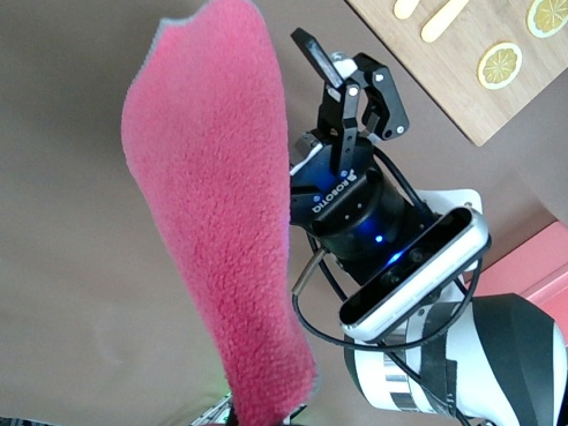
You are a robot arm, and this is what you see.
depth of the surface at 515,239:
81.2 cm
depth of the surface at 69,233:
59.9 cm
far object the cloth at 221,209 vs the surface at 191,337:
the surface at 191,337
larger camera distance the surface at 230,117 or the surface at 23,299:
the surface at 23,299
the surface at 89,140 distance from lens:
53.2 cm
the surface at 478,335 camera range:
35.0 cm
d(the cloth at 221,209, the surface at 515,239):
80.7 cm
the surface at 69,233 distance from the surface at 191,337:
28.6 cm
